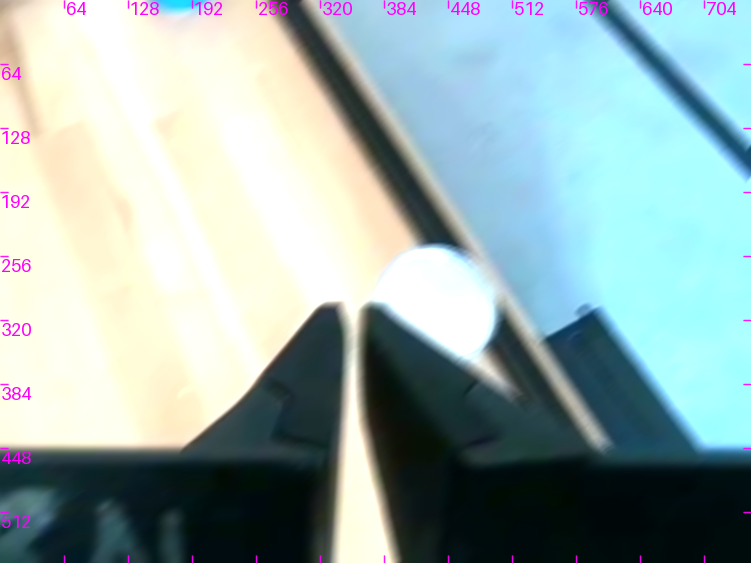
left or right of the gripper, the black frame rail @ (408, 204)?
right
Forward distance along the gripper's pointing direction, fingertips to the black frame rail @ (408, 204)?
~32.6 cm
